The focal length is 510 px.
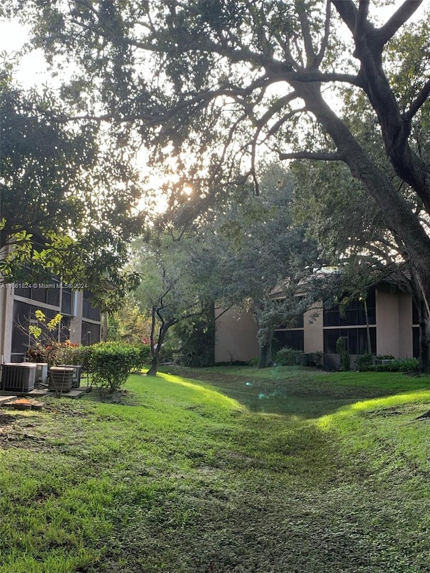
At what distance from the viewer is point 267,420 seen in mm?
12492

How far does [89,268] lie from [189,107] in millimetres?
4739

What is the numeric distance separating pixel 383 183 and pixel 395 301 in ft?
60.4

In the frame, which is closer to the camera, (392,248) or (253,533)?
(253,533)

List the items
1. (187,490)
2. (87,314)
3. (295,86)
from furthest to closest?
(87,314)
(295,86)
(187,490)

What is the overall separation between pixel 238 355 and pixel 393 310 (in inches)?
496

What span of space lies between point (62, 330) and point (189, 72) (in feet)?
47.6

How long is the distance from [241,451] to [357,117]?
9382 mm

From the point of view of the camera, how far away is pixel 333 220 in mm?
14297

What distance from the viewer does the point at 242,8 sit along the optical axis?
24.5ft

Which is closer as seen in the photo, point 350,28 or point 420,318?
point 350,28

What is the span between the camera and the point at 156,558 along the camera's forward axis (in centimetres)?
427

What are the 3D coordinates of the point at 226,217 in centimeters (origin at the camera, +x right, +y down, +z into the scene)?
(31, -195, 1425)

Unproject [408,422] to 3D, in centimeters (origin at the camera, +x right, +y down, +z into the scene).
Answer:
(357, 251, 930)

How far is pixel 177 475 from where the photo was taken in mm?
6430

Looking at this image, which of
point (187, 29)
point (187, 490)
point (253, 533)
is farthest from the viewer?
point (187, 29)

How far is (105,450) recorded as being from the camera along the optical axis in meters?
6.93

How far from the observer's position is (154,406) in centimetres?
1151

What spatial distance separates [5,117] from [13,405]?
197 inches

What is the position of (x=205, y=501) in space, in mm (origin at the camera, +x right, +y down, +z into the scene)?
(-102, 2415, 5672)

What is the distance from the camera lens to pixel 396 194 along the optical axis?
31.1 feet

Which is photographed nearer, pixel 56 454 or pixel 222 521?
pixel 222 521

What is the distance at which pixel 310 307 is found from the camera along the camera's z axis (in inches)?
953
